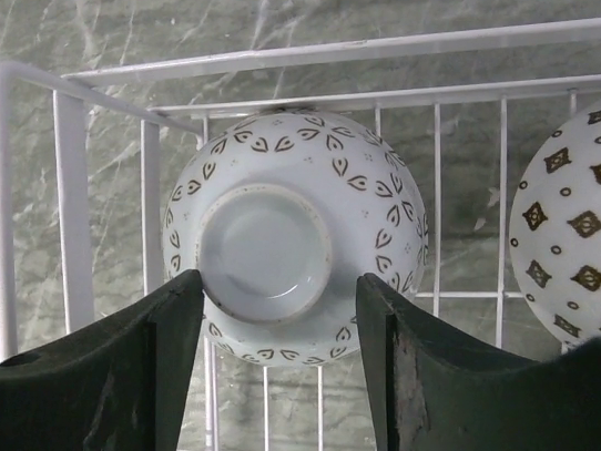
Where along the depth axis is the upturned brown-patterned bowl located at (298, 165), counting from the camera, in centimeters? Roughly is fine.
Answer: About 15 cm
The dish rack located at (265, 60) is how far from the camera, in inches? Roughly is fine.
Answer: About 5 in
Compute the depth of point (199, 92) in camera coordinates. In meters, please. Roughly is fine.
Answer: About 0.25 m
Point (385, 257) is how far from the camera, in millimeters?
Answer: About 153 mm
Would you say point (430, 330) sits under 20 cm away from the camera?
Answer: Yes
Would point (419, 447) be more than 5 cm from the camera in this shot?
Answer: Yes
